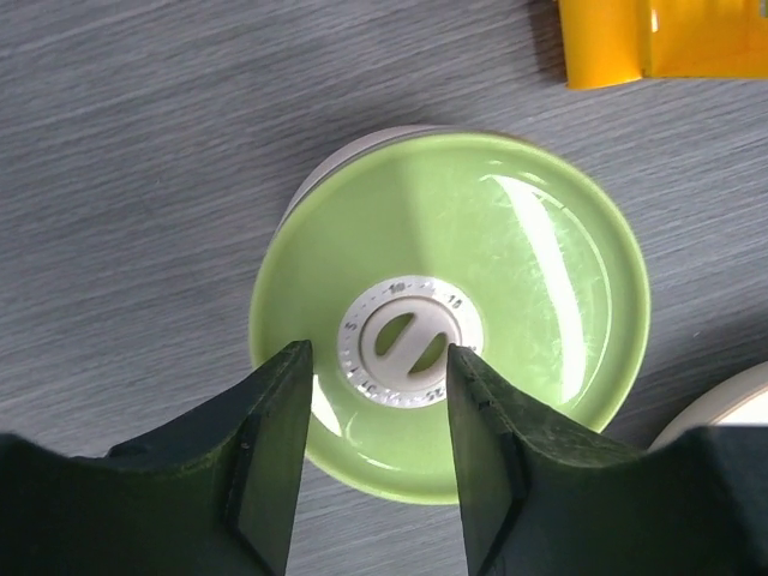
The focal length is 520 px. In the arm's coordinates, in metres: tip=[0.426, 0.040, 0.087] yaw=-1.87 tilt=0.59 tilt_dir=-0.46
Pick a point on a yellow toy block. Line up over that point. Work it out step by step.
Yellow toy block: pixel (718, 42)
Where the gripper would land: (376, 349)
Offset right in the image ≈ 0.104 m
Offset up in the image ≈ 0.087 m
Image right, in the arm's axes = (cos(yaw), sin(yaw)) = (cos(-1.87), sin(-1.87)) = (-0.295, -0.956)
Image up, in the arm's axes = (-sin(yaw), cos(yaw)) = (0.956, -0.295)
Move = offset right × image right + offset up × image up = 0.104 × (-0.295, -0.956) + 0.087 × (0.956, -0.295) = (0.052, -0.125) m
New position = tip + move = (0.426, 0.040) + (0.052, -0.125) = (0.478, -0.085) m
Length of the move = √(0.052² + (-0.125)²) = 0.135 m
Lined up before the move (within 0.02 m)? 0.135 ≥ 0.02, so no
